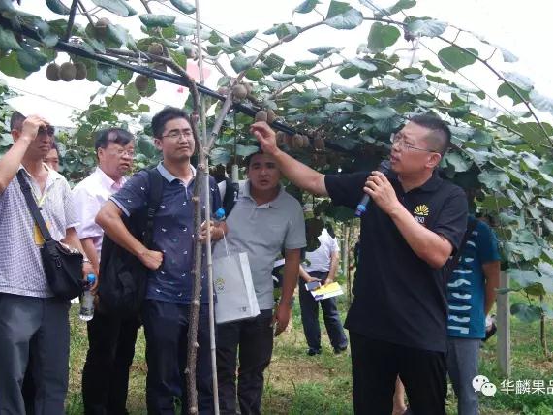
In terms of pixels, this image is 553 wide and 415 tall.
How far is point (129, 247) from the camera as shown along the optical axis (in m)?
2.89

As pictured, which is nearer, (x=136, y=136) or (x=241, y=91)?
(x=241, y=91)

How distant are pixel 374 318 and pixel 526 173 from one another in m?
1.09

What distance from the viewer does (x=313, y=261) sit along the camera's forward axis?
6709 mm

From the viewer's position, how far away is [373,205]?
282 cm

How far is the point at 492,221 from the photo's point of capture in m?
3.49

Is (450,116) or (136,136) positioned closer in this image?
(450,116)

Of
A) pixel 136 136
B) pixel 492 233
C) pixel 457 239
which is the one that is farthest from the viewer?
pixel 136 136

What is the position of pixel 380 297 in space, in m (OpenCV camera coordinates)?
(0.40, 0.35, 2.67)

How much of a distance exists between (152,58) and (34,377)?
142cm

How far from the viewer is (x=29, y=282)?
2728mm

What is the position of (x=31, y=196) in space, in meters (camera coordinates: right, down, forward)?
(-1.00, -0.05, 2.79)

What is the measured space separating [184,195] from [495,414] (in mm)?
2713

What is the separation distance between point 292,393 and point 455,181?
2.30 metres

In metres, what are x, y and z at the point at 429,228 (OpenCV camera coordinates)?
(0.60, 0.08, 2.68)

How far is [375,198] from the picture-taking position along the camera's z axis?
260 cm

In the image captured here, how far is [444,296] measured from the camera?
269 centimetres

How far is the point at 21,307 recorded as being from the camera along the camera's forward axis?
271 centimetres

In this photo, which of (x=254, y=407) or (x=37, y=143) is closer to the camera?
(x=37, y=143)

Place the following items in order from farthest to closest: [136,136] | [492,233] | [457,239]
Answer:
1. [136,136]
2. [492,233]
3. [457,239]

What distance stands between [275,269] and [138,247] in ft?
4.54

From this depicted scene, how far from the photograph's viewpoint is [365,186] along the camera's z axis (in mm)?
2672

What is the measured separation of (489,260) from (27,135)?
7.02ft
